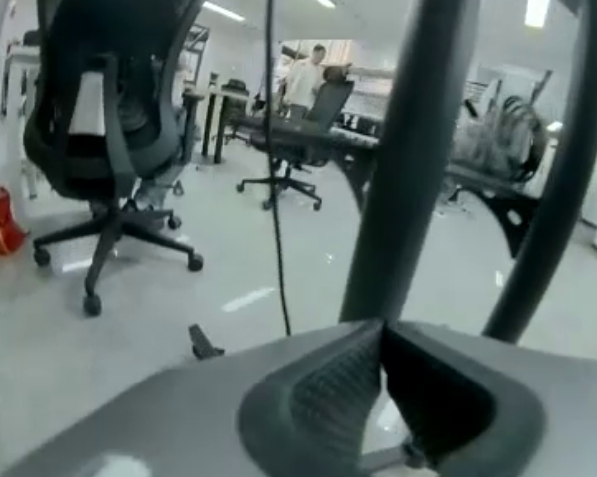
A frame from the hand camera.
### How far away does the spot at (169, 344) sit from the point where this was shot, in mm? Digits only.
694

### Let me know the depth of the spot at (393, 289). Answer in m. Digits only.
0.171

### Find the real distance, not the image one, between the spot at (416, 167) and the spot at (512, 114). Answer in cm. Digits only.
23.7

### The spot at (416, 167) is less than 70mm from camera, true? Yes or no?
no

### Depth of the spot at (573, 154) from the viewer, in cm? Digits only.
13.7

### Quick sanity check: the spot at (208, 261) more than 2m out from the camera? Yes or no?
no

